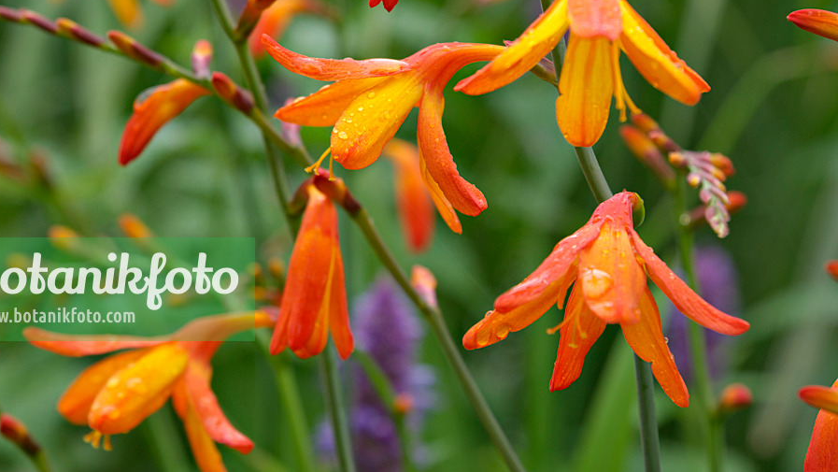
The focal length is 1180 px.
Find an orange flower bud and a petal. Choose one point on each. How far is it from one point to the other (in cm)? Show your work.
Orange flower bud: pixel (155, 114), depth ~ 22.2 cm
Petal: pixel (331, 64), depth ~ 19.2 cm
Difference across the image ~ 3.4 cm
Depth difference = 22.2 - 19.2 = 3.0 cm
Distance = sqrt(difference across the image**2 + depth difference**2) = sqrt(3.4**2 + 3.0**2) = 4.5 cm
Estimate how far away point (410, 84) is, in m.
0.196
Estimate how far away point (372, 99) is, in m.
0.194
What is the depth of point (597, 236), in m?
0.181
